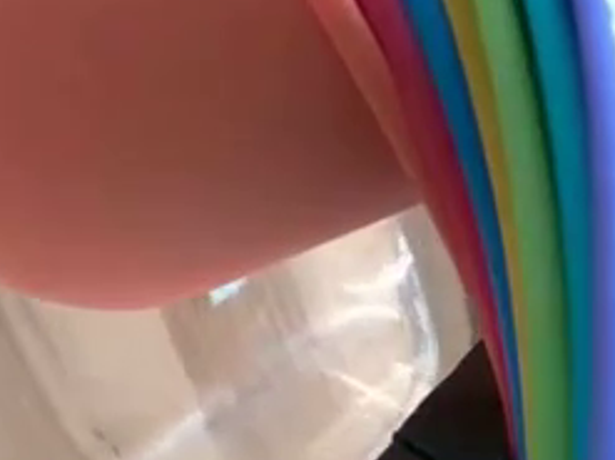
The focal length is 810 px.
How far are the spot at pixel [466, 396] and the spot at pixel [556, 55] from each other, in centimetres? Tell me briefly.
=> 3.8 cm or so.
Work out which of the spot at pixel [108, 349] and the spot at pixel [466, 396] is closer to the camera. Answer in a sentence.
=> It looks like the spot at pixel [466, 396] is nearer.
Compute the depth of the spot at pixel [603, 200] in camera coordinates. Use centimetres. Answer in a sentence.
=> It's 5.9 cm away.
How far is the spot at pixel [444, 421] from where the picture was taken, in centimetres? Answer in a sentence.
=> The spot at pixel [444, 421] sits about 7.6 cm away.
How far into the scene is the spot at pixel [135, 351], counting from the camera, in centimetres? Answer in a sentence.
=> I'd estimate 19.3 cm.
Let me know the depth of the spot at pixel [556, 55]. Use centimetres. Tell me briefly.
=> 5.9 cm or so.
